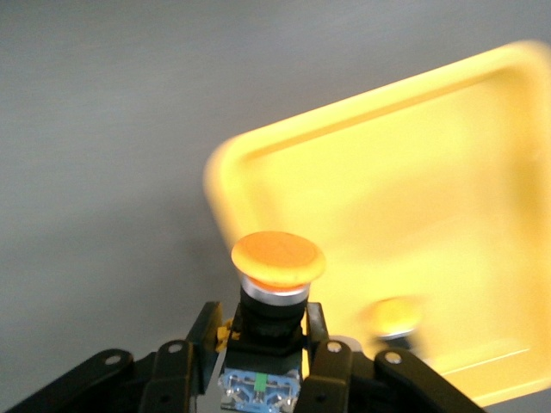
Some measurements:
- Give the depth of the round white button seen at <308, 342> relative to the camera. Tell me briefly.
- I don't see the round white button anywhere in the frame.
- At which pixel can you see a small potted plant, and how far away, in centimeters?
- I can't find the small potted plant in this picture.
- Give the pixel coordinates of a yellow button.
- <277, 268>
